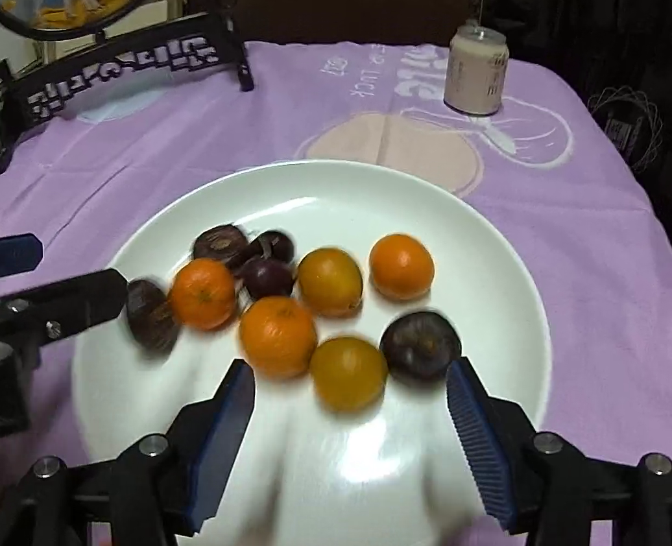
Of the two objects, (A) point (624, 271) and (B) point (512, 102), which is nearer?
(A) point (624, 271)

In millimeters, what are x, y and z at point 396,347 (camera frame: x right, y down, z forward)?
(29, 36, 188)

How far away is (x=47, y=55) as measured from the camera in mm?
1014

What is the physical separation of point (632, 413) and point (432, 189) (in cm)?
19.2

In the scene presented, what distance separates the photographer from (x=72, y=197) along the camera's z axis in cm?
32.4

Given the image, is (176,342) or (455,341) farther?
(176,342)

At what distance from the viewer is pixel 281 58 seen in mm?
509

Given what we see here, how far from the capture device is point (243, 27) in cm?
100.6

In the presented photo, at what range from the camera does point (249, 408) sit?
11.6 centimetres

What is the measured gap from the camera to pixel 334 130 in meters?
0.369

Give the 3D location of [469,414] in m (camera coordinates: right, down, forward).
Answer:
(0.035, 0.038, 0.096)

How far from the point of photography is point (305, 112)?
39.9cm

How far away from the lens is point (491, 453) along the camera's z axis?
78 millimetres

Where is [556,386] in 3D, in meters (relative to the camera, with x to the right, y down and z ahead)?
(0.122, 0.064, 0.192)

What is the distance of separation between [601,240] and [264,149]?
0.300m

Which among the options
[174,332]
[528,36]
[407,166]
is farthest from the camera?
[528,36]

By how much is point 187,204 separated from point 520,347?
0.226 meters

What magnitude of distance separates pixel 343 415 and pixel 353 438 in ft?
0.043

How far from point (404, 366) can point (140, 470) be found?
138mm

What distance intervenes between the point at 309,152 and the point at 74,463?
307 mm

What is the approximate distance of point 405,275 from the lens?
0.697 ft

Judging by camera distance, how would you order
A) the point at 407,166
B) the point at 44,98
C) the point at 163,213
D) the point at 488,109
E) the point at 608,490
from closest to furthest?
the point at 608,490, the point at 163,213, the point at 407,166, the point at 488,109, the point at 44,98
